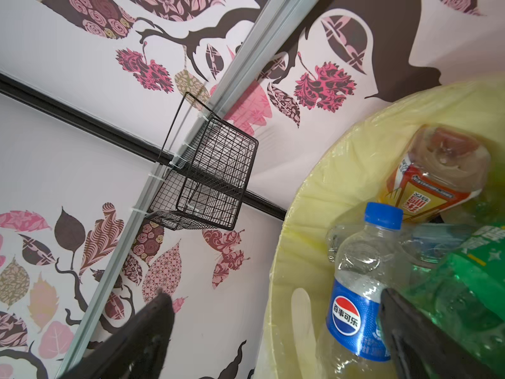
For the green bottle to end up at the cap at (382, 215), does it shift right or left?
left
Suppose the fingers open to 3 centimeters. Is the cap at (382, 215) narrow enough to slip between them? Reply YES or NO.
YES
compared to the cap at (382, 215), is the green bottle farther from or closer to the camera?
closer
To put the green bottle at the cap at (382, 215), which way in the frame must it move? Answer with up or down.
up
